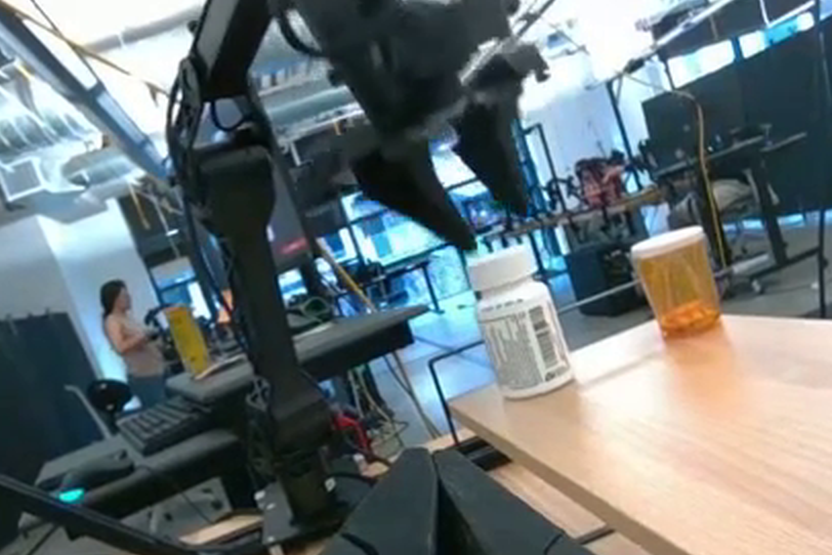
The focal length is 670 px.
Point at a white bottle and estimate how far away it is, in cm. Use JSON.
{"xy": [513, 312], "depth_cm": 41.9}
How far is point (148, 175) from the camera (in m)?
4.483
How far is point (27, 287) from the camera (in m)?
4.277
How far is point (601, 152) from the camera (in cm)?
444.4
